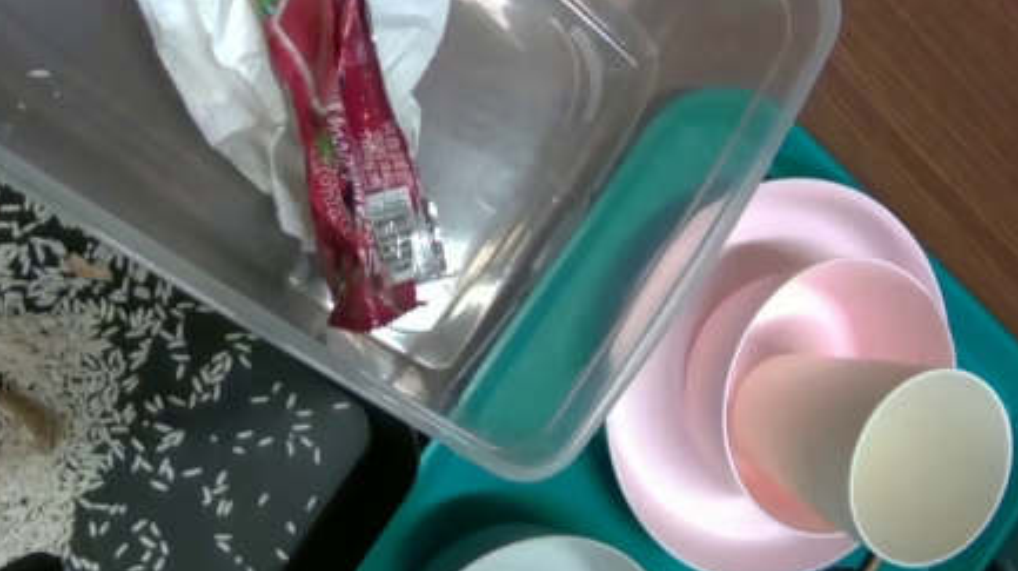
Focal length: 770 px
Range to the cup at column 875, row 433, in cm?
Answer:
27.1
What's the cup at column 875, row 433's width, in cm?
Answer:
6.6
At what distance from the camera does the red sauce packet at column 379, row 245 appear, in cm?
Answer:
26.9
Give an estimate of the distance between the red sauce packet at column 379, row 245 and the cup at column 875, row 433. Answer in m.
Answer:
0.189
